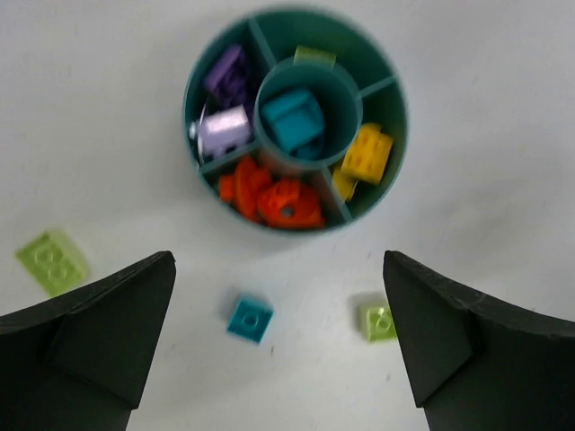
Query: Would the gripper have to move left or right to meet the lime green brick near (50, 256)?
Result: Looks like left.
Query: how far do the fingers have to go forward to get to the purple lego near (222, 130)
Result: 10 centimetres ahead.
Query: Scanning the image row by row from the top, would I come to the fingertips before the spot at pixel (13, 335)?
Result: Yes.
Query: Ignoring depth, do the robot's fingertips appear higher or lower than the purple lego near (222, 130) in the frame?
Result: The robot's fingertips are lower in the frame.
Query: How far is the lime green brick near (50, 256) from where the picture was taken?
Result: Its depth is about 27 centimetres.
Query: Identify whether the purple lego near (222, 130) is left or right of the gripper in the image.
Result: That's left.
